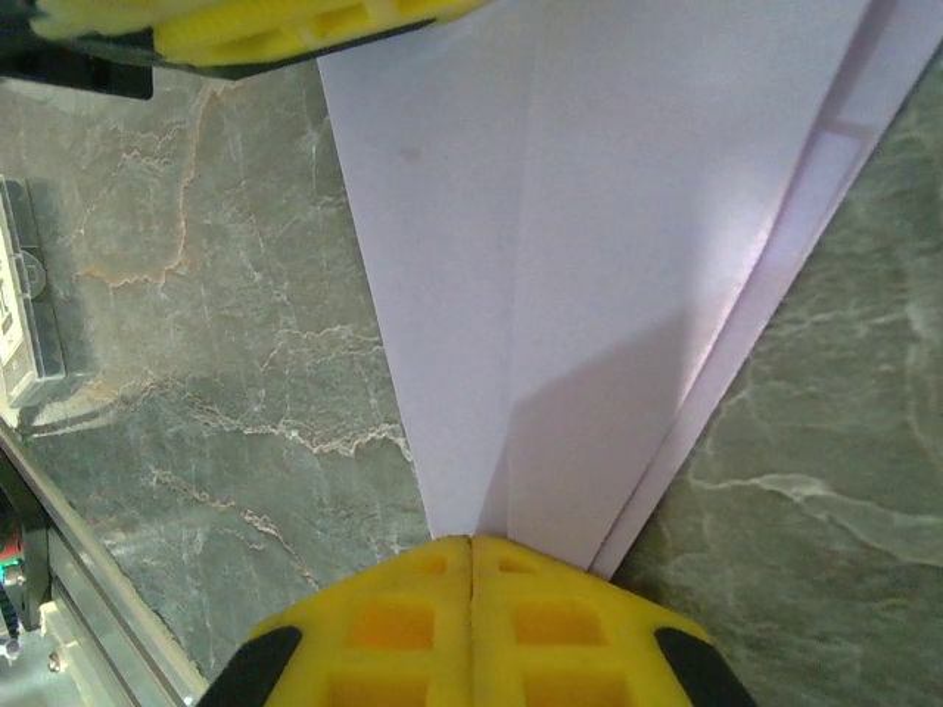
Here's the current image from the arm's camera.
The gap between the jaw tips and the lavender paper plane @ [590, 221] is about 57mm.
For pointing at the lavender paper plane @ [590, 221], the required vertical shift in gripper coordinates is up.
